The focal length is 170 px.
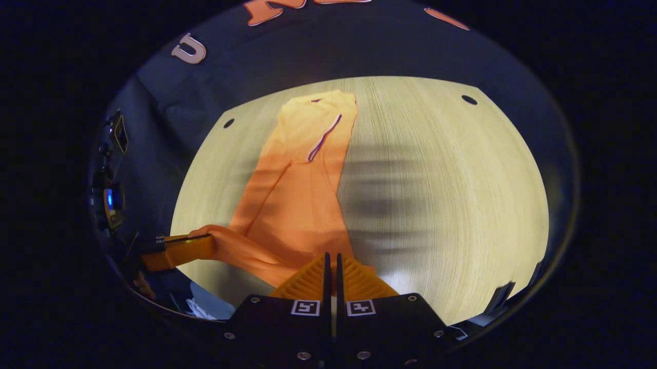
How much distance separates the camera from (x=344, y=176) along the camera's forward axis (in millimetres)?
271

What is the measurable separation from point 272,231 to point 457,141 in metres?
0.394

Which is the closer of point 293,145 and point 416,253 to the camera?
point 416,253

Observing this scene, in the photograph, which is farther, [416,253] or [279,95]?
[279,95]

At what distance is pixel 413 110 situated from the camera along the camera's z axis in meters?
0.306

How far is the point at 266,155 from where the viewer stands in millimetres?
323

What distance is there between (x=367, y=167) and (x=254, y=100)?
61.6 centimetres

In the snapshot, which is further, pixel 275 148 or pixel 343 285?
pixel 275 148

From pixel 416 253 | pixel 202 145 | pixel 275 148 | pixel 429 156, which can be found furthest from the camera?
pixel 202 145

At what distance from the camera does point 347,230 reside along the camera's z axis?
0.752ft

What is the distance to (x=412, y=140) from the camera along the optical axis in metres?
0.267

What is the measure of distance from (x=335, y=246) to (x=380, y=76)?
1.927 feet

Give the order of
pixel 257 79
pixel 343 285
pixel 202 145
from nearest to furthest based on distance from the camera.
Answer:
pixel 343 285
pixel 257 79
pixel 202 145

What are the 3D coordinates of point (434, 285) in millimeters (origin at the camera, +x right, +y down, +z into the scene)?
(150, 156, 159)

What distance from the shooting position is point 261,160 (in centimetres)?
32.1

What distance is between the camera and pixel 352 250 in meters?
0.212

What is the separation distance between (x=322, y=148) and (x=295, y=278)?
0.254 meters

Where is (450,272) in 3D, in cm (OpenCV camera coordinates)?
(17.5, 13.7, 15.8)

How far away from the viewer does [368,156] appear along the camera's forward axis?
0.277m

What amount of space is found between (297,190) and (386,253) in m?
0.178

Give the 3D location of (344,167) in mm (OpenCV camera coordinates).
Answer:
(25, -41, 279)

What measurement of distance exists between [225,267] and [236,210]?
0.135 metres

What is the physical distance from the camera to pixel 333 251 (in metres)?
0.213
